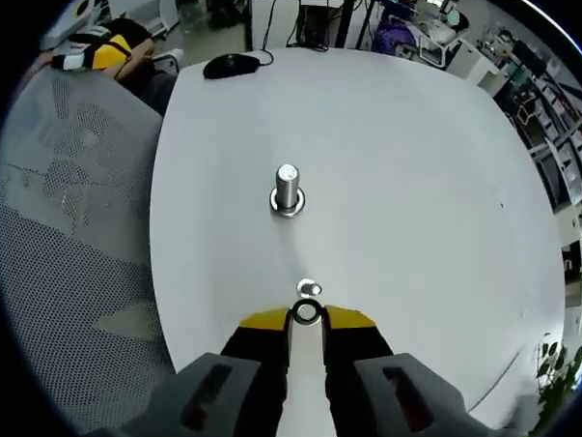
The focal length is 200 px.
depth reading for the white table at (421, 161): 0.256 m
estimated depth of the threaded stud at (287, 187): 0.165 m
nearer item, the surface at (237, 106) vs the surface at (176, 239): The surface at (176, 239)
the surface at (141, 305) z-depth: 0.187 m
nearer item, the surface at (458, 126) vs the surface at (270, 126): The surface at (270, 126)
